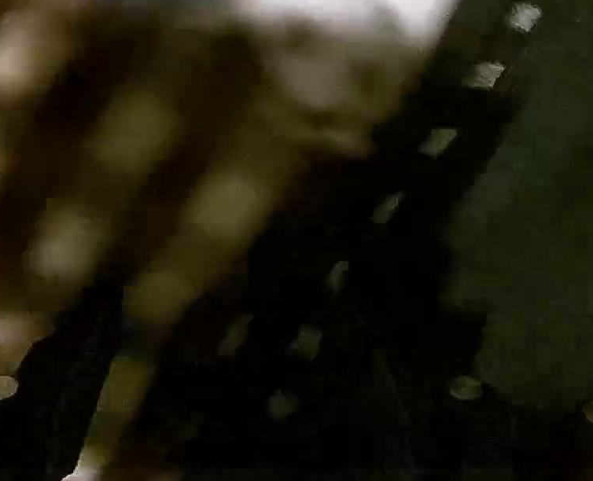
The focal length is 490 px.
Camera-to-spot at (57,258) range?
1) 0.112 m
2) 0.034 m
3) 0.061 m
1) 0.112 m
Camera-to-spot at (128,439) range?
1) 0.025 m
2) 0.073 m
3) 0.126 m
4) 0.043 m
3) 0.126 m
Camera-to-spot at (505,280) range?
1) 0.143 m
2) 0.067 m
1) 0.143 m
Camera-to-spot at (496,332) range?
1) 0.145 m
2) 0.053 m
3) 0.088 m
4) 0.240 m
1) 0.145 m
